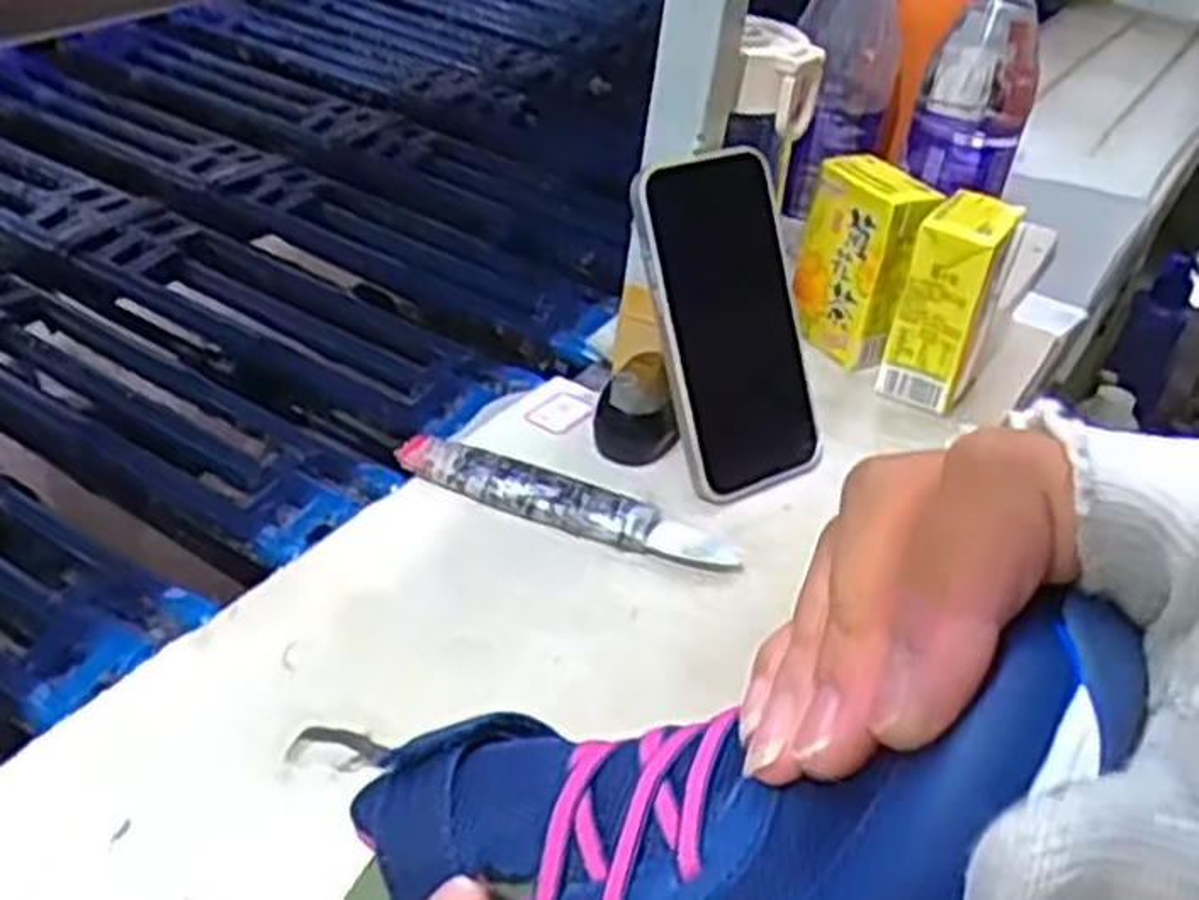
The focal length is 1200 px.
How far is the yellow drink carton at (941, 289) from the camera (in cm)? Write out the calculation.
Edges: (982, 193), (913, 406)
Physical size across the line of sight ≈ 12.4 cm
Apparent size = √((982 - 913)² + (406 - 193)²) = 224 px
Depth = focal length × physical size / apparent size = 1200 × 12.4 / 224 = 66.4 cm
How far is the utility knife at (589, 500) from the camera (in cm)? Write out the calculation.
Edges: (399, 447), (741, 562)
Physical size across the line of sight ≈ 16.6 cm
Apparent size = √((741 - 399)² + (562 - 447)²) = 361 px
Depth = focal length × physical size / apparent size = 1200 × 16.6 / 361 = 55.2 cm
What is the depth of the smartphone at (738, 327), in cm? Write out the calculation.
Edges: (696, 156), (765, 488)
Physical size across the line of sight ≈ 16.5 cm
Apparent size = √((765 - 696)² + (488 - 156)²) = 339 px
Depth = focal length × physical size / apparent size = 1200 × 16.5 / 339 = 58.4 cm
